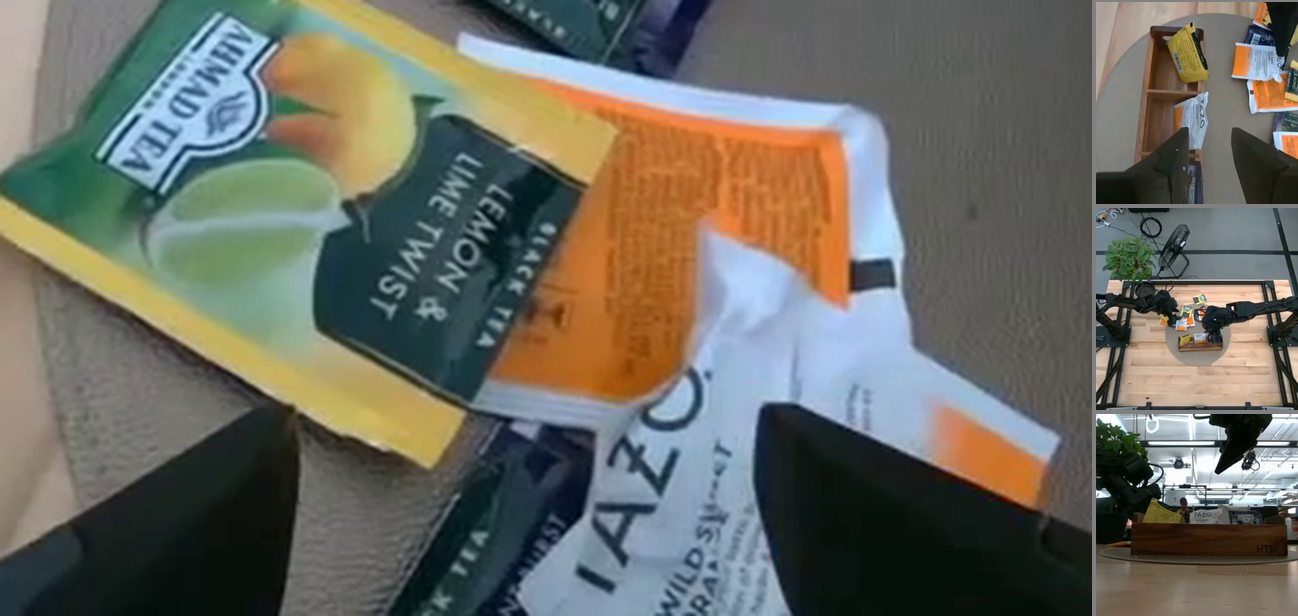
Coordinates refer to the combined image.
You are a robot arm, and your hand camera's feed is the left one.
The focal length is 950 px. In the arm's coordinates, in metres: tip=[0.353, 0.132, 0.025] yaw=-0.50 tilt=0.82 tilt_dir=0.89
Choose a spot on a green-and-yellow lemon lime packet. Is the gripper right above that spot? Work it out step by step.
Green-and-yellow lemon lime packet: pixel (300, 192)
Going straight down, the gripper lands at: (477, 512)
Gap right in the picture ≈ -0.029 m
Gap up in the picture ≈ 0.046 m
Picture right, in the arm's axes = (cos(yaw), sin(yaw)) = (cos(-0.50), sin(-0.50)) = (0.878, -0.479)
Picture up, in the arm's axes = (-sin(yaw), cos(yaw)) = (0.479, 0.878)
Move = gap right × picture right + gap up × picture up = -0.029 × (0.878, -0.479) + 0.046 × (0.479, 0.878) = (-0.003, 0.054) m
Goal = tip + move = (0.353, 0.132) + (-0.003, 0.054) = (0.350, 0.186) m
Length of the move = √((-0.003)² + 0.054²) = 0.054 m
Lined up (within 0.02 m)? 0.054 ≥ 0.02, so no
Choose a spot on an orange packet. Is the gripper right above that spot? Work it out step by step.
Orange packet: pixel (666, 192)
Going straight down, the gripper lands at: (477, 512)
Gap right in the picture ≈ 0.033 m
Gap up in the picture ≈ 0.056 m
Picture right, in the arm's axes = (cos(yaw), sin(yaw)) = (cos(-0.50), sin(-0.50)) = (0.878, -0.479)
Picture up, in the arm's axes = (-sin(yaw), cos(yaw)) = (0.479, 0.878)
Move = gap right × picture right + gap up × picture up = 0.033 × (0.878, -0.479) + 0.056 × (0.479, 0.878) = (0.056, 0.033) m
Goal = tip + move = (0.353, 0.132) + (0.056, 0.033) = (0.409, 0.165) m
Length of the move = √(0.056² + 0.033²) = 0.065 m
Lined up (within 0.02 m)? 0.065 ≥ 0.02, so no
